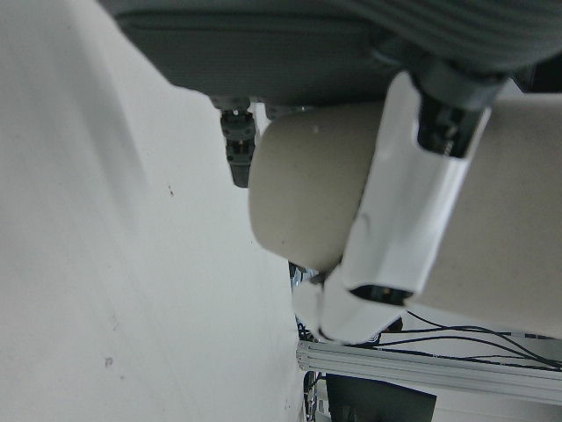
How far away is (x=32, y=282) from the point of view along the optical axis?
0.213m

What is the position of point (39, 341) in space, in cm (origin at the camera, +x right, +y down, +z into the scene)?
(-13.1, 7.2, 21.9)

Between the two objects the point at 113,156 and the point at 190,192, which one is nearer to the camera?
the point at 113,156

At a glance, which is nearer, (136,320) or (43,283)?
(43,283)

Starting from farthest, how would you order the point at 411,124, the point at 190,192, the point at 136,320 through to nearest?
1. the point at 190,192
2. the point at 136,320
3. the point at 411,124

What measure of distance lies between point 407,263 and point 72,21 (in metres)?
0.240

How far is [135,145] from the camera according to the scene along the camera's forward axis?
0.965 ft

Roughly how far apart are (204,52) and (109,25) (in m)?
0.224

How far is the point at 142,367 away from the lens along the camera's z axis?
12.40 inches

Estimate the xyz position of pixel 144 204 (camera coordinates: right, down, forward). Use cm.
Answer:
(-10.5, -0.4, 30.8)

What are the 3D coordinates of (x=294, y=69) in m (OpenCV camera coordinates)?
(0.003, -0.029, 0.084)

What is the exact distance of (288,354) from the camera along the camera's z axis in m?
0.812

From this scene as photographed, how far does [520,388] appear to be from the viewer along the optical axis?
2.530 feet

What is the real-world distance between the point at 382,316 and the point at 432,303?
0.016 meters

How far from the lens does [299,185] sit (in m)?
0.103

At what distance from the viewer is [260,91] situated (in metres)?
0.093

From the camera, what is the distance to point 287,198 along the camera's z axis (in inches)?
4.16

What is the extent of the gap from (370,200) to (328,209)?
0.061 feet

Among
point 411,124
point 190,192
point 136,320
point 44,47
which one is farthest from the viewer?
point 190,192

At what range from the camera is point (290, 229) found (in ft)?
0.354

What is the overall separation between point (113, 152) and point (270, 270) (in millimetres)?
420

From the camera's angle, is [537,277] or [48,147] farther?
[48,147]

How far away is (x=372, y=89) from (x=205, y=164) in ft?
1.090
